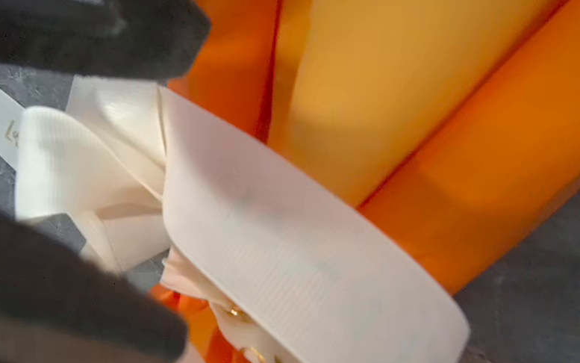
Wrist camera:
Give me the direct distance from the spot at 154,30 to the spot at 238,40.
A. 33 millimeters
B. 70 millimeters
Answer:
A.
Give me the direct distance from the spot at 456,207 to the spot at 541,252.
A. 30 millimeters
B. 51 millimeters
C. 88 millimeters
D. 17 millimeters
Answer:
B.
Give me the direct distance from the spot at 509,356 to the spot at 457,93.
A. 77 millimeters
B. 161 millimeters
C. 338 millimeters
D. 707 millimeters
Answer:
A.
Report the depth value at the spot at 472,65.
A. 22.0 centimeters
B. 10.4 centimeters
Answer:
B.
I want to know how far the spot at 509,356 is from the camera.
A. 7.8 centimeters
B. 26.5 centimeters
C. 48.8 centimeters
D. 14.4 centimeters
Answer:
D.
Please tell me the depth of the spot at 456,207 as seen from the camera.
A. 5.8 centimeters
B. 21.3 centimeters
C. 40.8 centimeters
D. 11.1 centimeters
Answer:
D.
